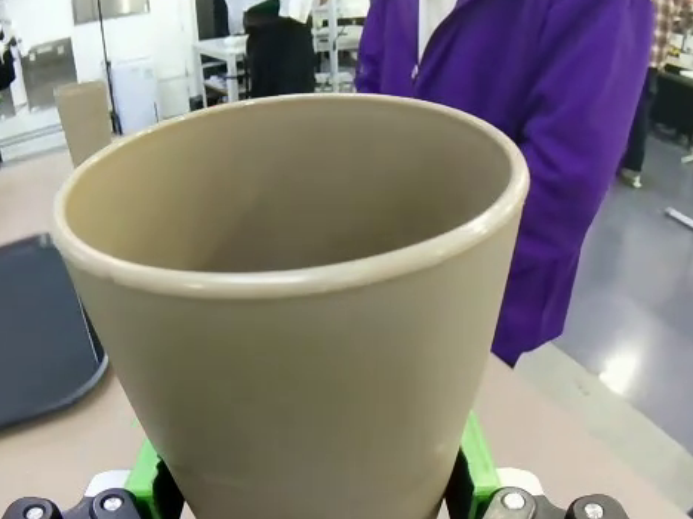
The surface at (462, 73) is how far from the surface at (569, 448)?
A: 418 millimetres
B: 271 millimetres
C: 998 millimetres
D: 646 millimetres
=> A
depth of the surface at (273, 399)
A: 149 millimetres
B: 68 millimetres
C: 324 millimetres
D: 707 millimetres
=> B
I'd like the distance from the camera to the surface at (591, 278).
A: 4449 millimetres
B: 9223 millimetres
C: 2146 millimetres
D: 19121 millimetres
=> C
